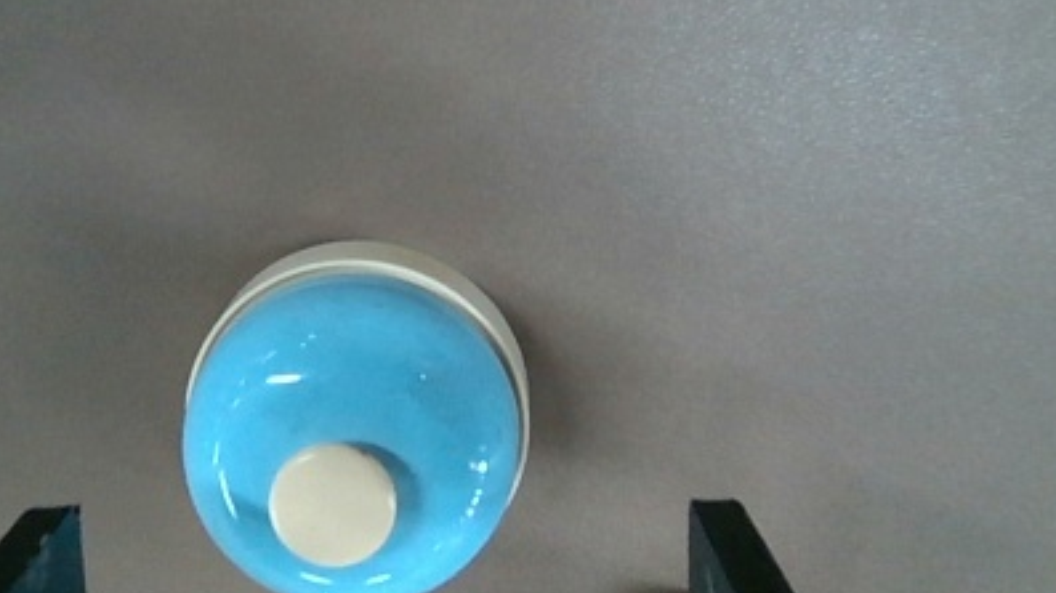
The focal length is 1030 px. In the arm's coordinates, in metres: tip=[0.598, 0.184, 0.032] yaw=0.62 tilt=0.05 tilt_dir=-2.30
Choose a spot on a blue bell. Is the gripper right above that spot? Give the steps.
Blue bell: pixel (357, 424)
Spot straight below the gripper: (385, 522)
Gap right in the image ≈ -0.004 m
Gap up in the image ≈ 0.019 m
Image right, in the arm's axes = (cos(yaw), sin(yaw)) = (cos(0.62), sin(0.62)) = (0.814, 0.581)
Image up, in the arm's axes = (-sin(yaw), cos(yaw)) = (-0.581, 0.814)
Move = gap right · image right + gap up · image up = -0.004 · (0.814, 0.581) + 0.019 · (-0.581, 0.814) = (-0.014, 0.013) m
New position = tip + move = (0.598, 0.184) + (-0.014, 0.013) = (0.584, 0.197) m
Length of the move = √((-0.014)² + 0.013²) = 0.019 m
Lined up (within 0.02 m)? 0.019 < 0.02, so yes
